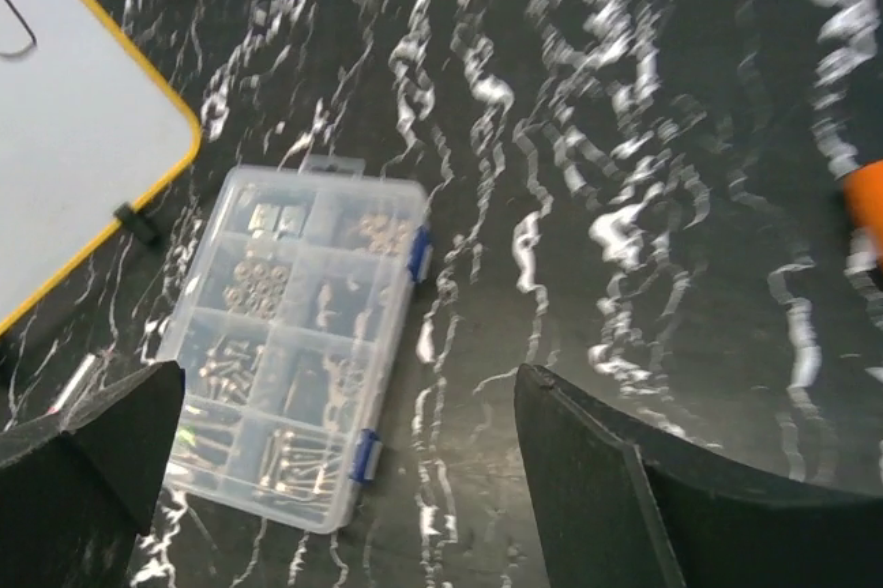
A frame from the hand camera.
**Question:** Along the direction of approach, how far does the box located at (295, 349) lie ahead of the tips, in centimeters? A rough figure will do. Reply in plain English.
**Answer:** Looking down the gripper's axis, the fingertips are behind the box located at (295, 349) by 11 centimeters.

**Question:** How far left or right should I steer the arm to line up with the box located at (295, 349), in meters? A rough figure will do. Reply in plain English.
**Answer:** Measured left/right from the fingertips, the box located at (295, 349) sits 0.04 meters left.

